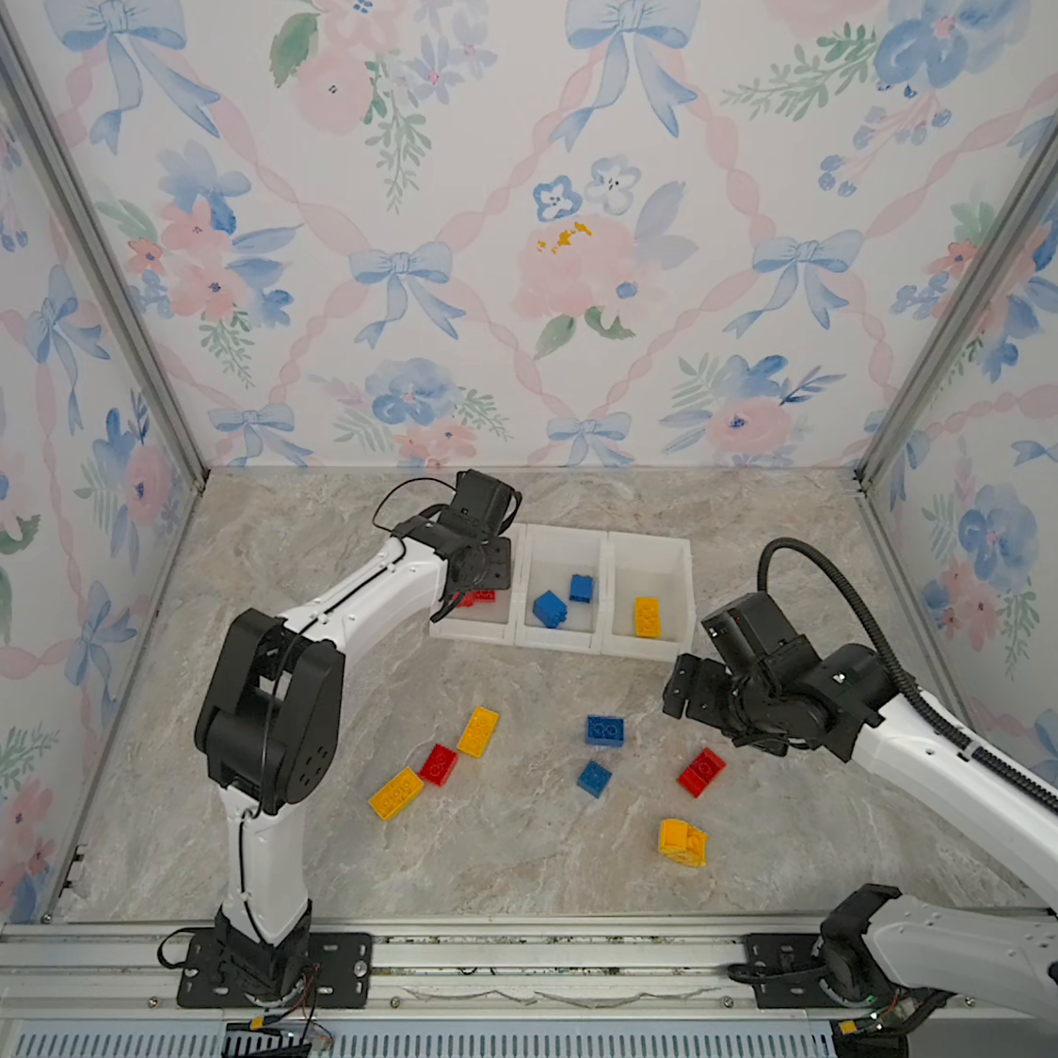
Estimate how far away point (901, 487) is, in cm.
119.0
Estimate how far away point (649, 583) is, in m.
1.108
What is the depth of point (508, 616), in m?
0.974
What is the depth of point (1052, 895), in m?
0.447
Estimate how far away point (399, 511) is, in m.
1.179
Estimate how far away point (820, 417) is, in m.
1.182
